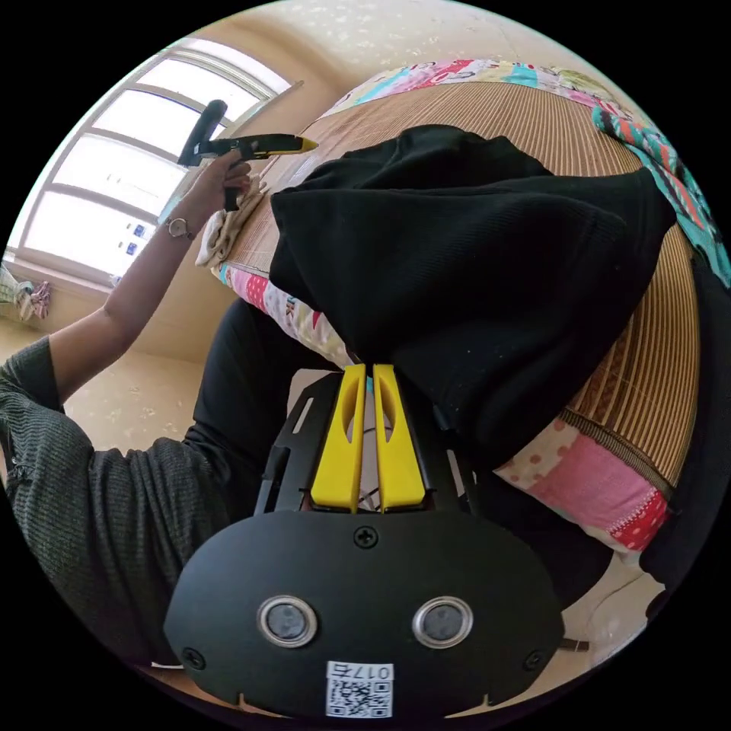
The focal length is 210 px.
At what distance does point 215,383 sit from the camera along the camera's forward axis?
1.122ft

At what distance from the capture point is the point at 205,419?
1.082 feet

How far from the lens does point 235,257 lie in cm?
47.7
